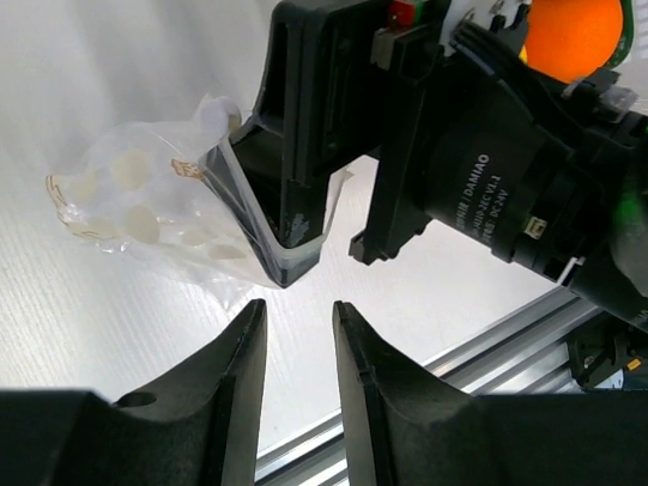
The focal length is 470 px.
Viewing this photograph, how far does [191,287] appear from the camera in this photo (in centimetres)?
31.0

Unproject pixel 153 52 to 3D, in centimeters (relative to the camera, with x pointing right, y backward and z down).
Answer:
(-10.4, -28.2, -11.6)

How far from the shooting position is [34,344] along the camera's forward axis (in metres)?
0.273

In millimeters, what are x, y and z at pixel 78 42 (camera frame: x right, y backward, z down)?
(-141, -264, -115)

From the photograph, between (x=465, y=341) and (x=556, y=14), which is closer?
(x=556, y=14)

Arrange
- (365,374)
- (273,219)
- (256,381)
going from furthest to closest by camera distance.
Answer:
(273,219) > (256,381) > (365,374)

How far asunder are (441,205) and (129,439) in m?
0.138

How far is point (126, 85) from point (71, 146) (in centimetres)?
4.9

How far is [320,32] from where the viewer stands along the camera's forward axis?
11.7 cm

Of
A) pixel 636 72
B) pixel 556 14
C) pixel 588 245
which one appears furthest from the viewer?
pixel 636 72

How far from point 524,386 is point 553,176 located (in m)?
0.385

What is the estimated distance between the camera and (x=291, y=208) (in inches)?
6.20

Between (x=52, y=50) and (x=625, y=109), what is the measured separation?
27.9 cm

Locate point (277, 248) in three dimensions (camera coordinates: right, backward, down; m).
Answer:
(-0.018, -0.175, 0.002)

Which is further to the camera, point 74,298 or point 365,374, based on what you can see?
point 74,298

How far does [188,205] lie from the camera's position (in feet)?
0.956

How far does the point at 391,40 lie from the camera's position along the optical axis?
126mm

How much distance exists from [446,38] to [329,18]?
0.128 ft

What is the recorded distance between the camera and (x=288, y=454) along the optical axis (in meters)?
0.358

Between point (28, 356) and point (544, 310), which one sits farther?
point (544, 310)

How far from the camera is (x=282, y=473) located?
35.9 centimetres

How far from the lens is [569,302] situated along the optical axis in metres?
0.472

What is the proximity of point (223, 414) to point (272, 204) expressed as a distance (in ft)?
0.406
